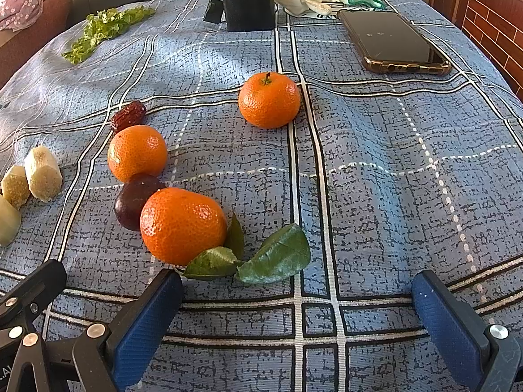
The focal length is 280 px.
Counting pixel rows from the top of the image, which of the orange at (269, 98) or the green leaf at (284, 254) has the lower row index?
the orange
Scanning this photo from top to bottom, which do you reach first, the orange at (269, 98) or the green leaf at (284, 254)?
the orange
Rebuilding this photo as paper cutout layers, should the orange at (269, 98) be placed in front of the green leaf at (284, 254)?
no
